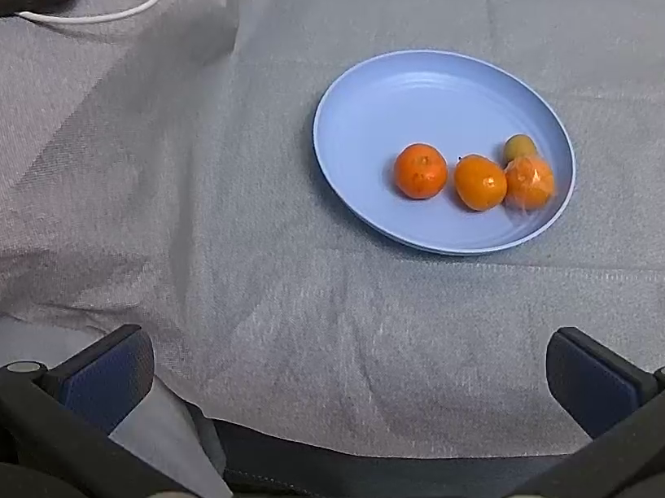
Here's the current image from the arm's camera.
Which side of the grey cloth at pixel (111, 176) would you tap to send it toward the middle of the picture, right or left?
Answer: left
Could the gripper sweep through the whole right half of the photo and hit the part of the blue plate at pixel (454, 102)?
Answer: yes
Would the blue plate at pixel (454, 102) be left of centre in a horizontally flipped copy of this image?
Answer: yes
